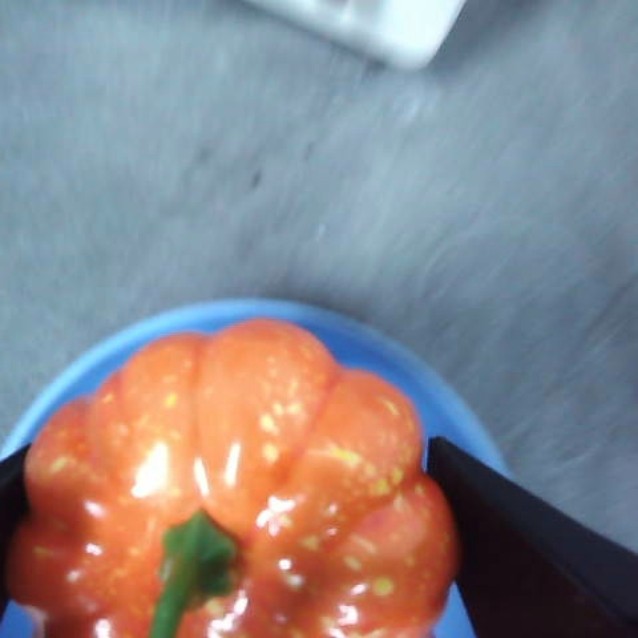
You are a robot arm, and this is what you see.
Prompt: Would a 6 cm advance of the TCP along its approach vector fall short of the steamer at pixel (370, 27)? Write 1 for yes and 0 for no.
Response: 1

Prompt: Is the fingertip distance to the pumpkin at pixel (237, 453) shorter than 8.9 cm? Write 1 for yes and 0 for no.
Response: 1

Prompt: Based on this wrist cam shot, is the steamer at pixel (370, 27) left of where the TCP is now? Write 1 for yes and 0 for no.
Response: 0

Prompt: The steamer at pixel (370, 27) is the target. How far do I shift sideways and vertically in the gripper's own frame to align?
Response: right 4.5 cm, then up 9.0 cm

